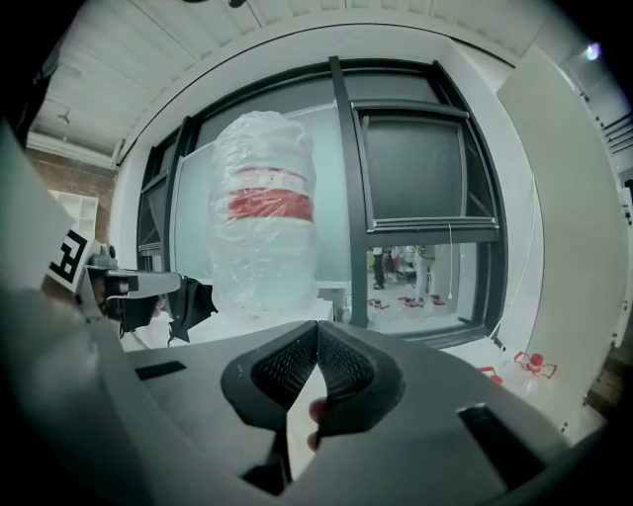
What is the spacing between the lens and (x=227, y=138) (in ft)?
0.846

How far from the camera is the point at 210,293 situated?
98.1 cm

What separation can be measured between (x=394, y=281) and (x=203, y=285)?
1.372 m

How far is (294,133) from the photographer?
0.265 metres

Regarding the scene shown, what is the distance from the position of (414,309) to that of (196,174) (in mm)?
2249

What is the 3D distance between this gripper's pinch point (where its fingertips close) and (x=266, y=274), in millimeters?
166

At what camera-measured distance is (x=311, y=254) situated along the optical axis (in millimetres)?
321

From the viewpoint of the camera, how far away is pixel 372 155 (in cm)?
83.7

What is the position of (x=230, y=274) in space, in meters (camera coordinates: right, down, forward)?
(-0.161, 0.052, 0.255)

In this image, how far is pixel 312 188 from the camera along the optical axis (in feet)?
1.094

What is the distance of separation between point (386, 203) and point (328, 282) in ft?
1.930

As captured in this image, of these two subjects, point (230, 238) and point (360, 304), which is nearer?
point (230, 238)

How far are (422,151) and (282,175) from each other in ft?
3.478

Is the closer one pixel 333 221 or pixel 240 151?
pixel 240 151

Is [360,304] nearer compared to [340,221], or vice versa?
[360,304]

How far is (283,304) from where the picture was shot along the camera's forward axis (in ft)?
0.920

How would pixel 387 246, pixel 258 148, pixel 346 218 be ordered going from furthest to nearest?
pixel 346 218
pixel 387 246
pixel 258 148

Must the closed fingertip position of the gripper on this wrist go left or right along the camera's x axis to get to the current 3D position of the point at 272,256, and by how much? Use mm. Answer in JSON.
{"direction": "left", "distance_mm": 71}

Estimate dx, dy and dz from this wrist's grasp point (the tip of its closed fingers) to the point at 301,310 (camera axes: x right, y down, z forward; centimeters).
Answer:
(-2.8, 9.5, 22.0)

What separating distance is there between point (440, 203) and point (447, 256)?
1.336 feet

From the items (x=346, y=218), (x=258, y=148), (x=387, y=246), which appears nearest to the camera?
(x=258, y=148)

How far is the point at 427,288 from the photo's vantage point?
94.5 centimetres

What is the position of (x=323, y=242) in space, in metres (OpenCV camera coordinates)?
(0.044, -0.025, 0.862)

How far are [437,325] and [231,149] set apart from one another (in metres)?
1.429

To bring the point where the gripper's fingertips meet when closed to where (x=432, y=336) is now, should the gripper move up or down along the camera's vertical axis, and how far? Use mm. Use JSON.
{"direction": "down", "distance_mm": 522}

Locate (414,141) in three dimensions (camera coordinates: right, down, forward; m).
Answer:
(0.671, -0.717, 0.777)

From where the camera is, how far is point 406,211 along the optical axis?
811 millimetres
